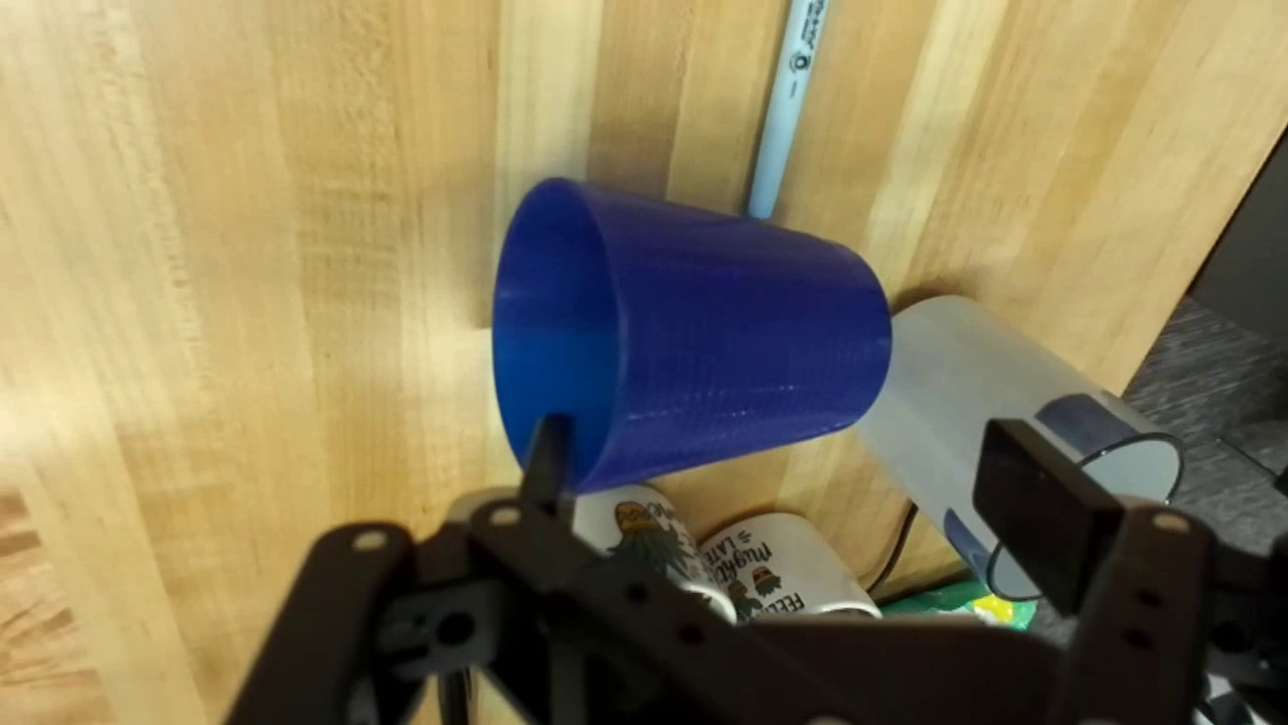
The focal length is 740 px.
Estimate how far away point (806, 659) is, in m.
0.09
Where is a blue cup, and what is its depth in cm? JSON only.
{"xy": [690, 320], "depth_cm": 15.8}
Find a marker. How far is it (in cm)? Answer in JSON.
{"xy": [798, 53], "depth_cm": 20.4}
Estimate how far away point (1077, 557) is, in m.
0.13
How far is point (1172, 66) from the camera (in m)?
0.27
